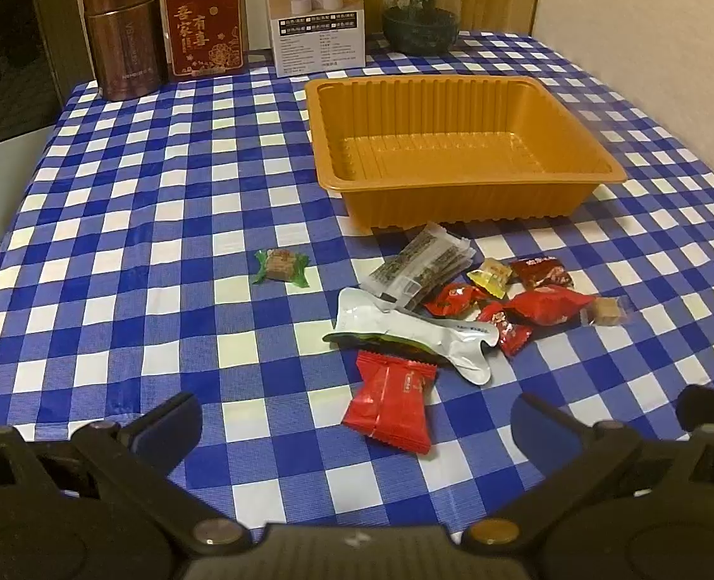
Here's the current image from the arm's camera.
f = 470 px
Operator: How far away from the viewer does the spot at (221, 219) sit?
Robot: 0.412 m
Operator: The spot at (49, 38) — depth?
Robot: 0.618 m
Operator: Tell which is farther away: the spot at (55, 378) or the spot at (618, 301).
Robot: the spot at (618, 301)
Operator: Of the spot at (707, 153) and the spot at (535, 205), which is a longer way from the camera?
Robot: the spot at (707, 153)
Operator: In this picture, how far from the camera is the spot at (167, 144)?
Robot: 0.499 m
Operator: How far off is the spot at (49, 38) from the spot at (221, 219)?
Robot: 0.608 m
